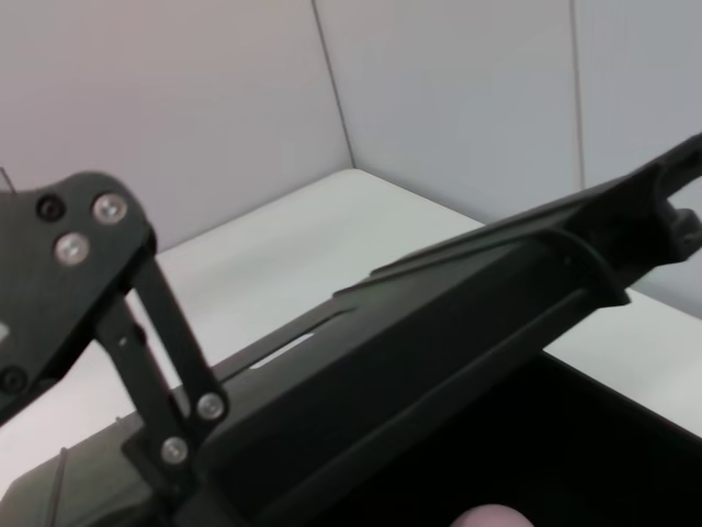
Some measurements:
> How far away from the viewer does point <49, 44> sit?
72.8 centimeters.
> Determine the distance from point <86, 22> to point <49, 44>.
4.5 centimeters.
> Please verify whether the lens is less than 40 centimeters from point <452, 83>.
No.
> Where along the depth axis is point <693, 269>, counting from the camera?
51.2 centimeters.
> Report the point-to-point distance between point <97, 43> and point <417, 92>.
35.3 centimeters.
